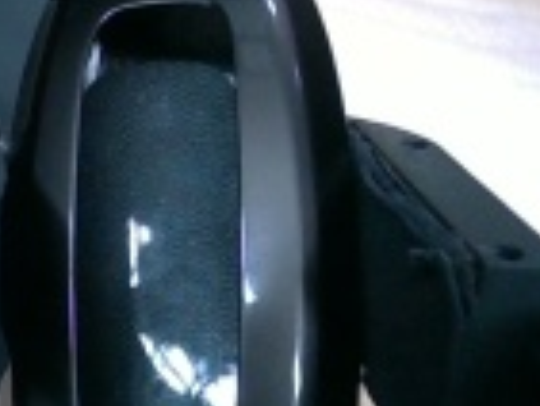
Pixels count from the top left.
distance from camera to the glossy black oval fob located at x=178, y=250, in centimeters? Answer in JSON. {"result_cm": 8.8}
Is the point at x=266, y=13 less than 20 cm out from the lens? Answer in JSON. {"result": true}
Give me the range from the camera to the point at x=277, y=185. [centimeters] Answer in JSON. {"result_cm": 8.8}
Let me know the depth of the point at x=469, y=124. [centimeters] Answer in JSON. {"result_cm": 32.9}
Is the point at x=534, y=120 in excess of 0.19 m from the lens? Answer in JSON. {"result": true}
